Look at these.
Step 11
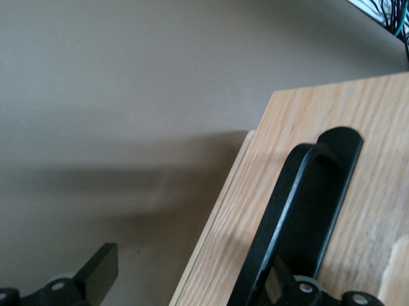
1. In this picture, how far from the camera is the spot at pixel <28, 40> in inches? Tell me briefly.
Maybe 10.2 in.
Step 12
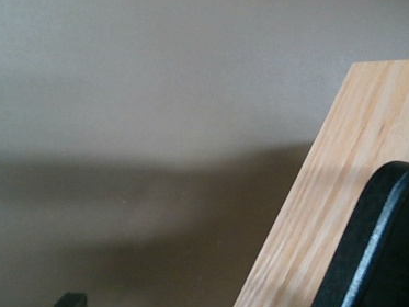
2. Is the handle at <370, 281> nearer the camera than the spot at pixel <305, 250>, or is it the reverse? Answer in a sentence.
The handle at <370, 281> is closer to the camera.
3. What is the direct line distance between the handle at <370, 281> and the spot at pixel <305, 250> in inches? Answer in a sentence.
It comes to 2.7 in.
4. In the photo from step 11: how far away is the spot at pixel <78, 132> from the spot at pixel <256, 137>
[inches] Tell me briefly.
Just about 8.2 in.
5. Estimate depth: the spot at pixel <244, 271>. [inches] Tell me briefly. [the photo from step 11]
Approximately 5.0 in.
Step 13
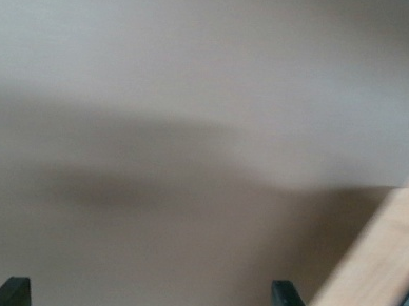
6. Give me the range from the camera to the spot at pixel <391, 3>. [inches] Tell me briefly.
Roughly 21.2 in from the viewpoint.
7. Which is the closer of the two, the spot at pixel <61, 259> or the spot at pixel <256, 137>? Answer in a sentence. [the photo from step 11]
The spot at pixel <256, 137> is nearer.
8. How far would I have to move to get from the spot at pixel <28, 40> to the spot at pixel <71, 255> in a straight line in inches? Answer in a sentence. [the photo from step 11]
The distance is about 9.9 in.
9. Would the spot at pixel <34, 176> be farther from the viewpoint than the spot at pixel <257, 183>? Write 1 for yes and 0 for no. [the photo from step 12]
0
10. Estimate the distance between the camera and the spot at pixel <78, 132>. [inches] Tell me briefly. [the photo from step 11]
Somewhere near 11.6 in.
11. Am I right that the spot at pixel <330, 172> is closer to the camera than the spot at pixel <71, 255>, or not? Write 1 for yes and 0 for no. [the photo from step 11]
1
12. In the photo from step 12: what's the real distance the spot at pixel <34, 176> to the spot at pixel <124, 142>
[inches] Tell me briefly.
~2.7 in
